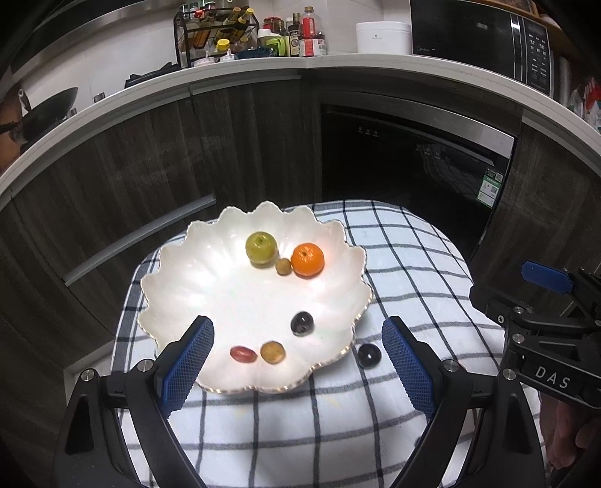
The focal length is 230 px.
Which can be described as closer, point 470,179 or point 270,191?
point 470,179

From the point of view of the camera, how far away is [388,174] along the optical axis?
0.593m

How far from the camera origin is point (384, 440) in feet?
0.542

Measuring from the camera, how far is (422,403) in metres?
0.063

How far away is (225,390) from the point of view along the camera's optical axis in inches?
6.39

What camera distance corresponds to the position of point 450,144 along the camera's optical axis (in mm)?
391

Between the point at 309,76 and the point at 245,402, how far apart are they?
85.1 cm

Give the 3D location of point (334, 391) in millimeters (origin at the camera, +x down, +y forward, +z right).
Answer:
(146, 216, 39)

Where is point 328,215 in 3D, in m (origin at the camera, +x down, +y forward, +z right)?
(-0.078, 0.440, 0.060)

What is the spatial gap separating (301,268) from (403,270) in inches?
6.24

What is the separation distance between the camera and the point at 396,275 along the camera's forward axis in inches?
12.76

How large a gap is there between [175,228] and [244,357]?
54.4 centimetres

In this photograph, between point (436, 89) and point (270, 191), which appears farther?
point (270, 191)

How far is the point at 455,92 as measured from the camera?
30.7 cm

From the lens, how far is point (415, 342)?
0.085 metres

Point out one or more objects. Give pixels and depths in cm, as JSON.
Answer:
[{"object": "scalloped bowl", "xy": [180, 285], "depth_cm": 29.7}]

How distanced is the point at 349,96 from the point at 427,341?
639 millimetres

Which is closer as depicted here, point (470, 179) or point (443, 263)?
point (443, 263)
